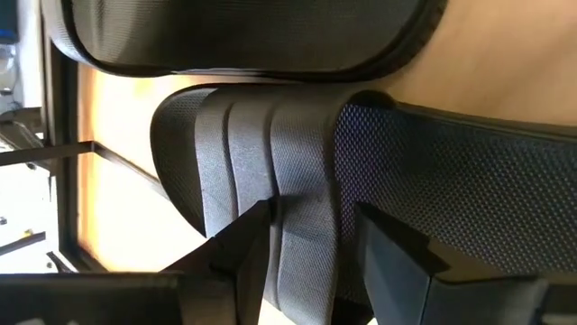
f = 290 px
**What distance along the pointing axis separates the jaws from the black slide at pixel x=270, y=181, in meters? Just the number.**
0.010

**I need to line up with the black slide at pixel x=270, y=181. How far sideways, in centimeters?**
left 1.8

